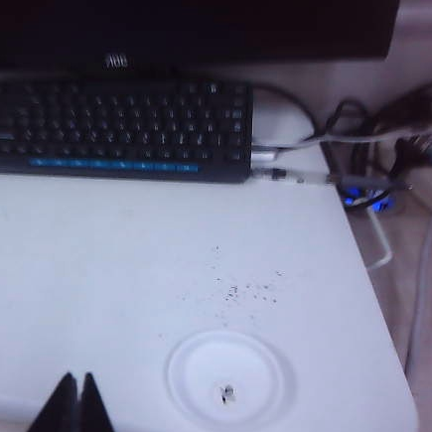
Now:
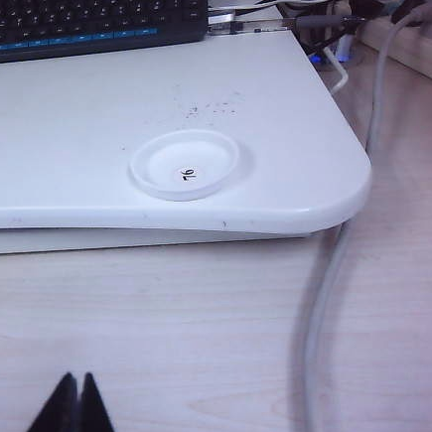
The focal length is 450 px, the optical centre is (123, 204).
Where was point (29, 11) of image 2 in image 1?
[72, 125]
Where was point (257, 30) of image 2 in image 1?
[301, 180]
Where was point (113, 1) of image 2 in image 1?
[156, 128]
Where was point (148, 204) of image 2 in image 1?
[184, 431]
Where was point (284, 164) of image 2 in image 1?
[328, 398]
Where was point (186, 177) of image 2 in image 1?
[225, 398]
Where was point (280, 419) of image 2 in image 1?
out of view
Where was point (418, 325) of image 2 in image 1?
out of view
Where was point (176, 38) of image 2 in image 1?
[217, 178]
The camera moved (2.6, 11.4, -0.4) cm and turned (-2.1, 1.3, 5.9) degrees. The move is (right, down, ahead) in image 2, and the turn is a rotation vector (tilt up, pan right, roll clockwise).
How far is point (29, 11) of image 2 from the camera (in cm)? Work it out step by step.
Match in image 1: (72, 125)
Lens distortion: small
Without the rotation = (72, 125) rotated by (2.1, -1.3, -5.9) degrees = (52, 114)
Shift in y = 114 − 11 = 103 px
Pixels from centre = 114 − 204 = -90 px
Depth = (focal length × move down − pixels from centre × move ahead) ÷ shift = (450 × 11.4 − (-90) × (-0.4)) ÷ 103 = (5130 − 36) ÷ 103 = 5094 ÷ 103 = 49.5 cm
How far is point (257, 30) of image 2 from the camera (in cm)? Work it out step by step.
Match in image 1: (301, 180)
Lens distortion: small
Without the rotation = (301, 180) rotated by (2.1, -1.3, -5.9) degrees = (286, 146)
Shift in y = 146 − 30 = 116 px
Pixels from centre = 146 − 204 = -58 px
Depth = (focal length × move down − pixels from centre × move ahead) ÷ shift = (450 × 11.4 − (-58) × (-0.4)) ÷ 116 = (5130 − 23.2) ÷ 116 = 5106.8 ÷ 116 = 44.0 cm
